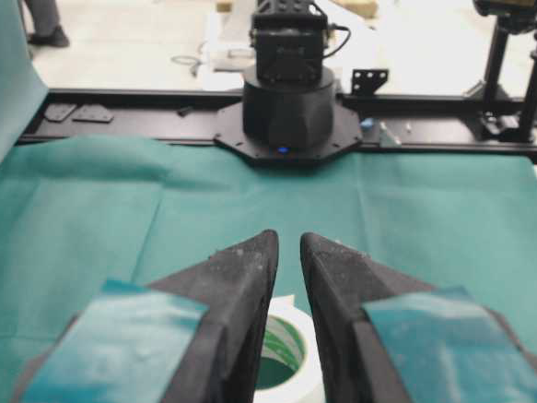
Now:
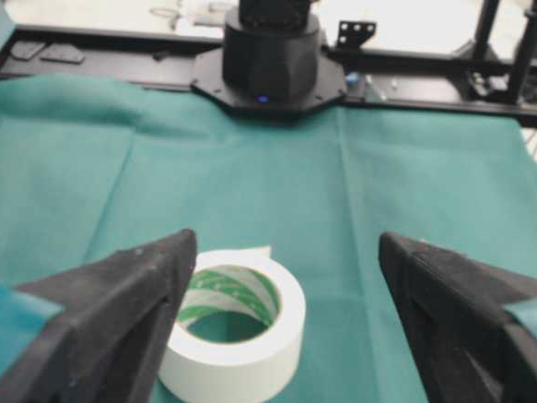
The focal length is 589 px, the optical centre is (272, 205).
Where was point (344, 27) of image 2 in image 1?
[358, 75]
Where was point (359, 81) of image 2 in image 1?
[374, 126]
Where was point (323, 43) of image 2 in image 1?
[338, 92]
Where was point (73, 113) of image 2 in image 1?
[104, 172]
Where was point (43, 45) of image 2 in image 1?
[75, 107]
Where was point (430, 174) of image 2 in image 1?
[446, 215]
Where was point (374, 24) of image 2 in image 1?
[386, 71]
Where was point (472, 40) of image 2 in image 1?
[483, 81]
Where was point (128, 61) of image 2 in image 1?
[154, 118]
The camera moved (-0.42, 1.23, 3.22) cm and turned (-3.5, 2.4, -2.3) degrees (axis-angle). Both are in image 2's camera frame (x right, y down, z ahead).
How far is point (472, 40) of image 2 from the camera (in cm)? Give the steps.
Match in image 1: (483, 81)
Lens distortion: small
Without the rotation = (483, 81) rotated by (3.5, -2.4, 2.3) degrees = (464, 53)
Disparity in y = 53 − 40 = 13 px
Pixels from centre = 53 − 205 = -152 px
Depth = (focal length × move down − pixels from centre × move ahead) / disparity = (589 × 1.23 − (-152) × 3.22) / 13 = (724.47 − (-489.44)) / 13 = 1213.91 / 13 = 93.4 cm
